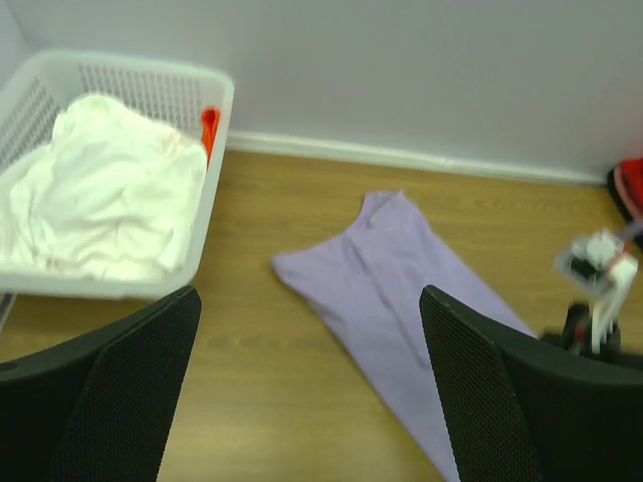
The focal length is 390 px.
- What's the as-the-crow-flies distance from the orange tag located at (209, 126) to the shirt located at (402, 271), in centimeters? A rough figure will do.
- around 32 cm
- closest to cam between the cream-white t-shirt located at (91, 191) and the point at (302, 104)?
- the cream-white t-shirt located at (91, 191)
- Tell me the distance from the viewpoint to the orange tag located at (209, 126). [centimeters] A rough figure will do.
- around 50 cm
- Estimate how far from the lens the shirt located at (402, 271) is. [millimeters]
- around 537 mm
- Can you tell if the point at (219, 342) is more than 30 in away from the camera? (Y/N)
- N
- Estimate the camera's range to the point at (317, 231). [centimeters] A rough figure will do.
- around 56 cm
